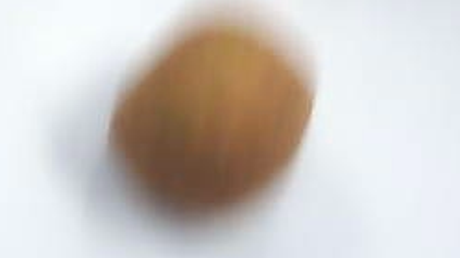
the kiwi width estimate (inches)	2.1
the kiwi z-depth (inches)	8.8
